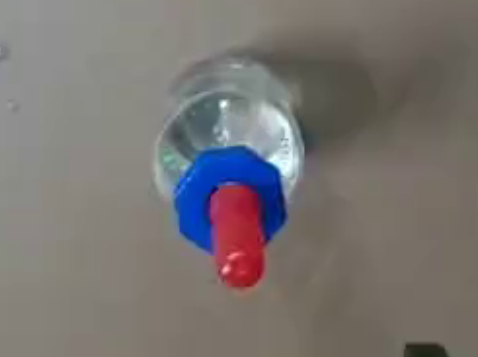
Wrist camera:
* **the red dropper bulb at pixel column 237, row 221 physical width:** 0.014 m.
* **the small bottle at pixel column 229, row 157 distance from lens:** 0.237 m.
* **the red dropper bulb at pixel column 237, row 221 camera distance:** 0.218 m.
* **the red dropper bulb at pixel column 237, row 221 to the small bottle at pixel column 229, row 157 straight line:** 0.025 m.
